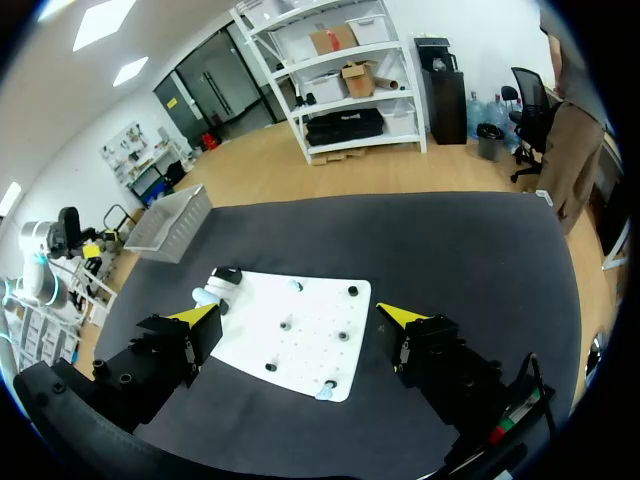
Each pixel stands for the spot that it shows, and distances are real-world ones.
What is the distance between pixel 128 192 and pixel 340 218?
427.7 centimetres

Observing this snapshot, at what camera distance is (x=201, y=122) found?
353.3 cm

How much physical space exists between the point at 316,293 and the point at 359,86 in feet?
5.066

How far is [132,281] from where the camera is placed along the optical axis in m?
0.527

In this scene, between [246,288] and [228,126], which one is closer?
[246,288]

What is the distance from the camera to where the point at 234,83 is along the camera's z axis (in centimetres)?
286.6

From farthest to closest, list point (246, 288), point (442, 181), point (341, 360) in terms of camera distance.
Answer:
1. point (442, 181)
2. point (246, 288)
3. point (341, 360)

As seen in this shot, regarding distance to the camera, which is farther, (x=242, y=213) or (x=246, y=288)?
(x=242, y=213)

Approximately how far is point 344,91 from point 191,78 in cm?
337.2

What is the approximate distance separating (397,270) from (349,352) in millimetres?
127

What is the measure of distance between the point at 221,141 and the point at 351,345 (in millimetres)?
4698

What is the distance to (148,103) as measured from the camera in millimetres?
2865

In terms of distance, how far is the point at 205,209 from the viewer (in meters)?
0.571

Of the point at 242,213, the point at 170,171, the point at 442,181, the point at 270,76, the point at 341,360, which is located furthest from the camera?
the point at 170,171

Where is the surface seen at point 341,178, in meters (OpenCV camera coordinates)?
(0.291, -0.461, 1.711)

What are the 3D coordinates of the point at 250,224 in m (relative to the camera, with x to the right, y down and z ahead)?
(-0.126, -0.021, 0.465)

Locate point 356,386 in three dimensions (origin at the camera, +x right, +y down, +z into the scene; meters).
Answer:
(0.057, 0.174, 0.190)

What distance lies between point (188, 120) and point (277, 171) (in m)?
3.077

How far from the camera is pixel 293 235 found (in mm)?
391

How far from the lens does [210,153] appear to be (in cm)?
399.7

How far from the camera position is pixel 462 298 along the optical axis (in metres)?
0.204

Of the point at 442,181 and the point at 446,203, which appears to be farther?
the point at 442,181

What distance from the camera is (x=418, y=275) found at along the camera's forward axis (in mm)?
251
